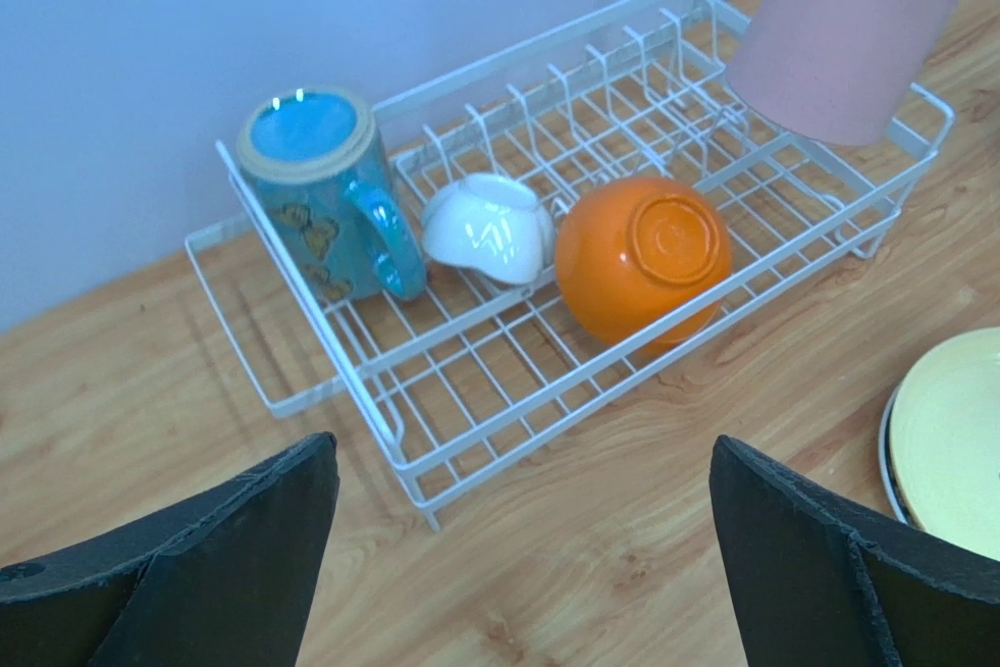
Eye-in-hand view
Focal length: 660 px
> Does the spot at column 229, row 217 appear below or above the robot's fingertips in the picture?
The spot at column 229, row 217 appears above the robot's fingertips in the picture.
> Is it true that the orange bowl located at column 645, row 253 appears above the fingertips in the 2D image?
Yes.
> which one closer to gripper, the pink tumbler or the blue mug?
Between the pink tumbler and the blue mug, the closer to the fingers is the pink tumbler.
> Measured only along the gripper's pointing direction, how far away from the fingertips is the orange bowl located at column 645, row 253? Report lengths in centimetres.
Measured along the approach axis, the fingertips are short of the orange bowl located at column 645, row 253 by 22.1 cm.
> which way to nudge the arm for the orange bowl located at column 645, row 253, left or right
The lateral correction needed for the orange bowl located at column 645, row 253 is to the right.
